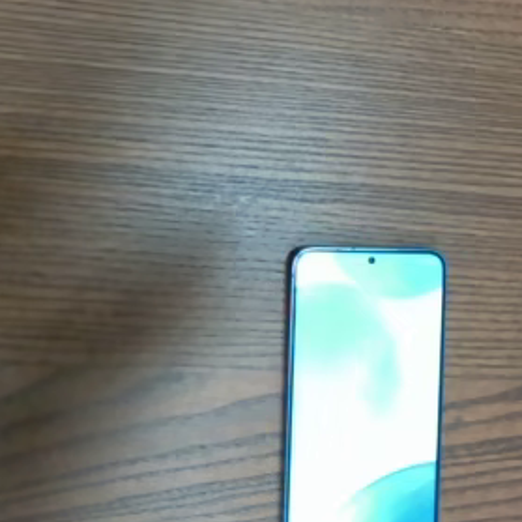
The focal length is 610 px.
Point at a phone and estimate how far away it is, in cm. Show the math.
Pixel: (367, 290)
Edges: (286, 389), (439, 393)
Size in pixels = sqrt((439 - 286)^2 + (393 - 389)^2) = 153 px
Actual size ≈ 7.5 cm
Distance = focal length * actual size / size in pixels = 610 * 7.5 / 153 = 29.9 cm
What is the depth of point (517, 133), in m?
0.303
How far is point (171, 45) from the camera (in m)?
0.273
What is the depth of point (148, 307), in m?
0.272
